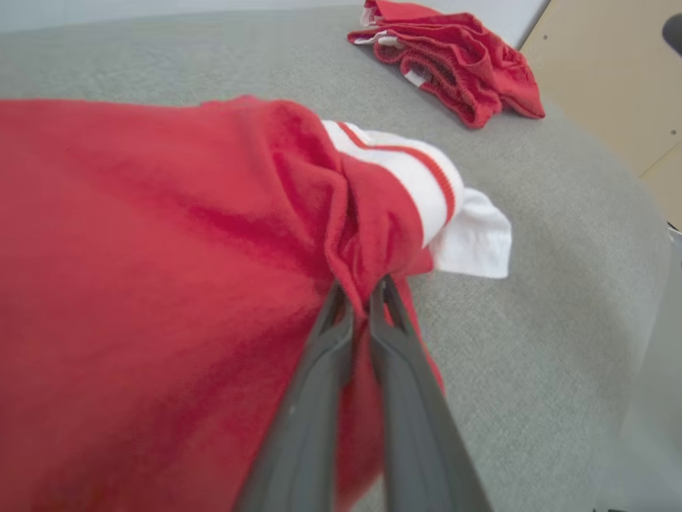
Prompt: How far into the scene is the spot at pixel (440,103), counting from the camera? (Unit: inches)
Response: 11.8 in

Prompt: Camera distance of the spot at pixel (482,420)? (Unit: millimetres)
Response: 155 mm

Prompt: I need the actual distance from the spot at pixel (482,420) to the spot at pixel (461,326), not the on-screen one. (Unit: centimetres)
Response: 4.4 cm

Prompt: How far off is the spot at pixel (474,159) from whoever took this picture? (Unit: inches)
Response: 10.4 in

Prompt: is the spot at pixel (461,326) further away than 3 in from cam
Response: Yep

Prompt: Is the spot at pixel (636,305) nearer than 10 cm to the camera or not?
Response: Nope

